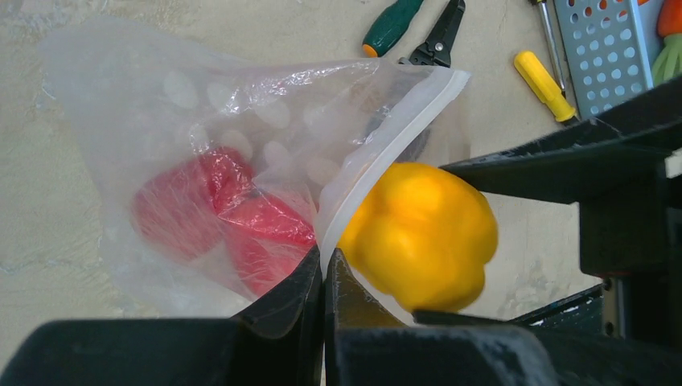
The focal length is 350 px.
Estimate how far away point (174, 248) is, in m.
0.31
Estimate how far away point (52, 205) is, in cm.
29.8
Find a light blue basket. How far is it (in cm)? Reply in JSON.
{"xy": [612, 42], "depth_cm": 28.6}
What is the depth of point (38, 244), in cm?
30.0
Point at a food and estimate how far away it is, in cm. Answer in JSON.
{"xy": [417, 243], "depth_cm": 14.5}
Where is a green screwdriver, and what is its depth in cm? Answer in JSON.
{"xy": [392, 23], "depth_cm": 29.7}
